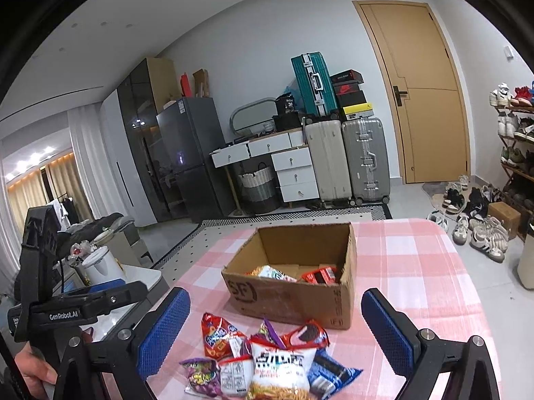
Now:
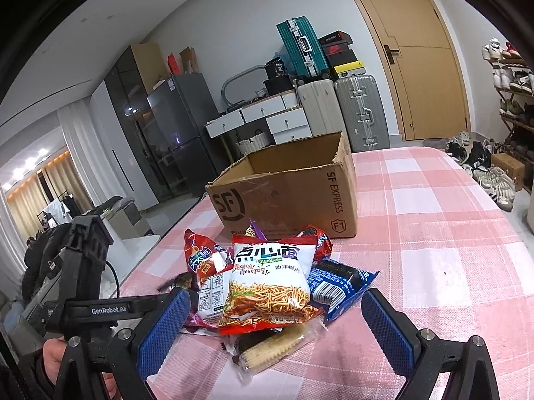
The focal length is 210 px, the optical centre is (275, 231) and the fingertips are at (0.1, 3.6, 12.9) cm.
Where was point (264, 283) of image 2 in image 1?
[277, 385]
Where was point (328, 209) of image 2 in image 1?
[330, 312]
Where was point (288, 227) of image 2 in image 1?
[294, 317]
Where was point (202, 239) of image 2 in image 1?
[218, 320]
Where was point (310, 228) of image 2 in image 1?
[312, 325]
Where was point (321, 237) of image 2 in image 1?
[321, 335]
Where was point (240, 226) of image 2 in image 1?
[250, 307]
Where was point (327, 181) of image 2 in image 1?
[333, 295]
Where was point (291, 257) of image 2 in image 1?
[297, 364]
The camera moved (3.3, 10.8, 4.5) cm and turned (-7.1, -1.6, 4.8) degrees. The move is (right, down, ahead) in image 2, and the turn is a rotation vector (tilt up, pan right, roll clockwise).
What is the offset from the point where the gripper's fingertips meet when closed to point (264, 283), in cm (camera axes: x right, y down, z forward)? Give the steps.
In image 1: (277, 385)
Lens distortion: too large to triangulate
Estimated depth ≈ 16.6 cm
Right of the camera ≈ -1.0 cm
Down from the camera ≈ 4.3 cm
Offset = (right, down, depth) - fingertips = (-1.0, 4.3, 16.6) - (0.1, 3.6, 12.9) = (-1.1, 0.7, 3.7) cm
Between the fingers? no
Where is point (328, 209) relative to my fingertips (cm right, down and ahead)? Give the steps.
In image 1: (330, 312)
Lens distortion: too large to triangulate
Estimated depth ≈ 26.9 cm
Right of the camera = (x - centre x) · depth / focal length = (328 - 275) · 26.9 / 210 = 6.8 cm
Down from the camera = (y - centre y) · depth / focal length = (209 - 231) · 26.9 / 210 = -2.8 cm
Offset = (right, down, depth) - fingertips = (6.8, -2.8, 26.9) - (0.1, 3.6, 12.9) = (6.7, -6.4, 14.0) cm
Between the fingers? no
